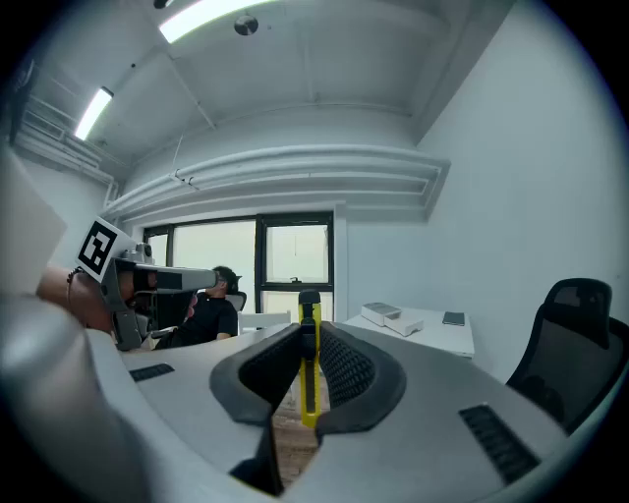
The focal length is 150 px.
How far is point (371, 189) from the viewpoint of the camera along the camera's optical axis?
59.66 inches

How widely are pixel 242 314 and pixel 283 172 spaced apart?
120.7 cm

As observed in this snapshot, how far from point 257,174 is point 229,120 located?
4.482ft

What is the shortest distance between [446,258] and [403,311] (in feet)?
2.112

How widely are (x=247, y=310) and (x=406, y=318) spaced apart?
5.710 ft

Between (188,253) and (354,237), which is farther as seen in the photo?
(188,253)

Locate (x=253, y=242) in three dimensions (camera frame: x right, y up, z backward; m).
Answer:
(-0.785, 0.084, -1.804)

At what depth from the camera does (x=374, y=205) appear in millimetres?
1489

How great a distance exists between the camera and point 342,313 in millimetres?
1364

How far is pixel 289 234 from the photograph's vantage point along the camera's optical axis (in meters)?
1.807

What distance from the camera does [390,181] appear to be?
1434 millimetres

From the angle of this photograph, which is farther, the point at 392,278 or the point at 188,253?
the point at 188,253

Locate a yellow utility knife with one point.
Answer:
(310, 365)

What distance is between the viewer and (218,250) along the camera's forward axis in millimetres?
1830

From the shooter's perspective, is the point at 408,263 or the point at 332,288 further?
the point at 332,288

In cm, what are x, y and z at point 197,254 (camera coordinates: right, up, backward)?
(-173.3, -9.1, -185.1)

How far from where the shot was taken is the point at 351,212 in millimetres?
1496

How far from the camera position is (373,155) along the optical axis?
1.015 meters
